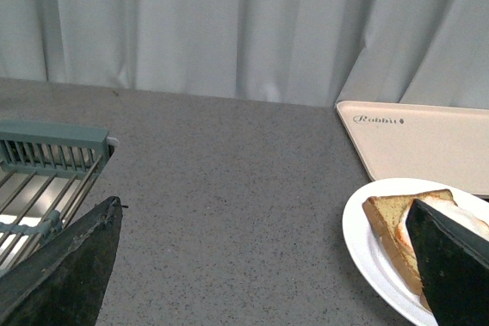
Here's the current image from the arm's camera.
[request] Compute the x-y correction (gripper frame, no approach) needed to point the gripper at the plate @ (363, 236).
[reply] right 139 millimetres / down 210 millimetres
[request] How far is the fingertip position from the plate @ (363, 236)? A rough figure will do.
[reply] approximately 323 millimetres
